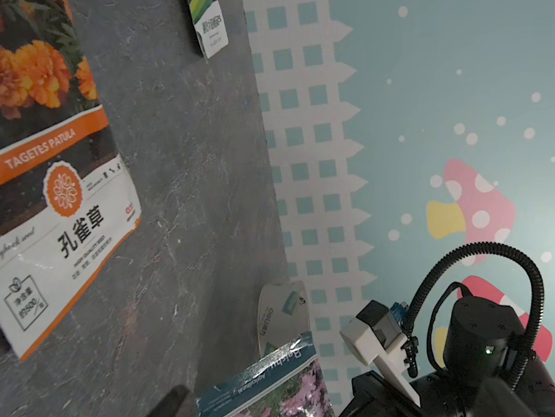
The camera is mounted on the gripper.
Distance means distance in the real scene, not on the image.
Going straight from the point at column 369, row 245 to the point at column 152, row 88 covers 52.2 centimetres.
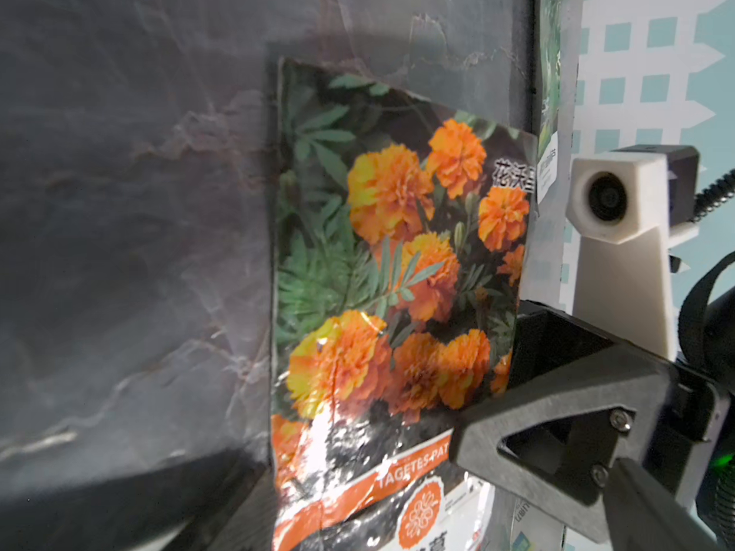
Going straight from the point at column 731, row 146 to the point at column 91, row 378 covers 60.3 centimetres.
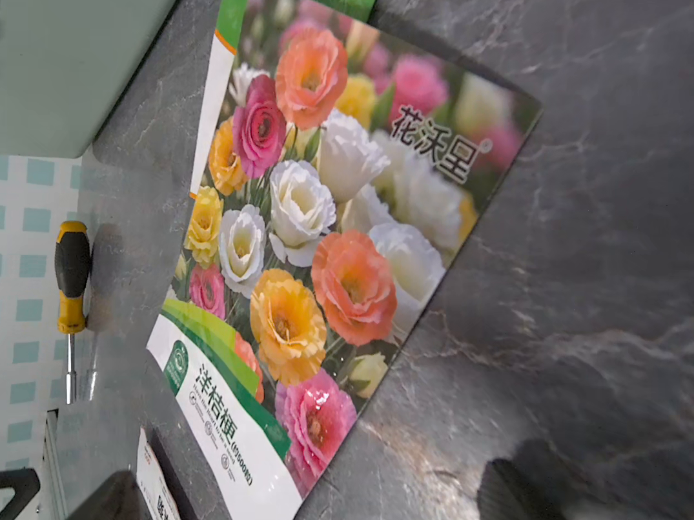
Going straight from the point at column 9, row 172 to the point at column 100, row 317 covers 27.4 centimetres.
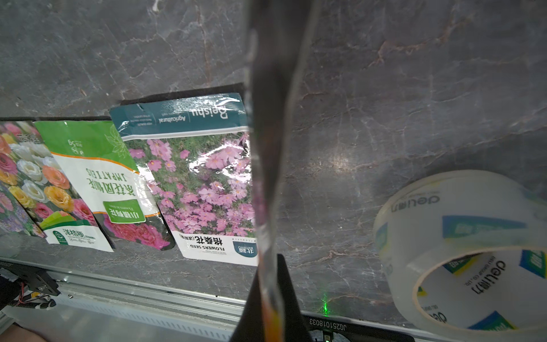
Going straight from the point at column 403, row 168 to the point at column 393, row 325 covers 19.2 centimetres.
